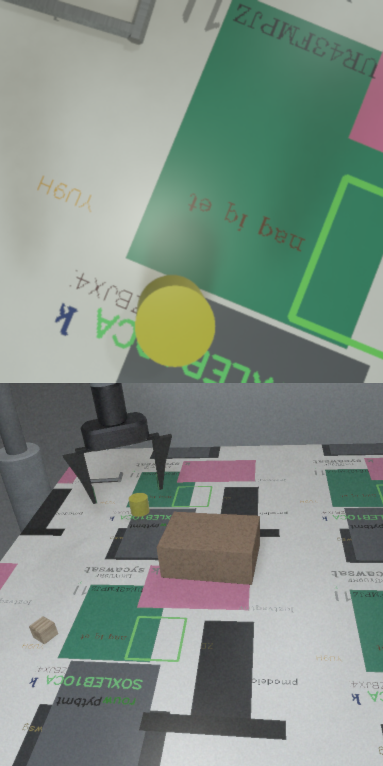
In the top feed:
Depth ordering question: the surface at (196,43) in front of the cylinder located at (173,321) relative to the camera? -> no
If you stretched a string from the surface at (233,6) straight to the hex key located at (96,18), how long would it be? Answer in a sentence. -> Going straight from the surface at (233,6) to the hex key located at (96,18) covers 6.3 centimetres.
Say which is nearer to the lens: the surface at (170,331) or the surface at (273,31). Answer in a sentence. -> The nearer to the camera, of the surface at (170,331) and the surface at (273,31), is the surface at (170,331).
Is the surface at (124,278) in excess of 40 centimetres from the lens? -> no
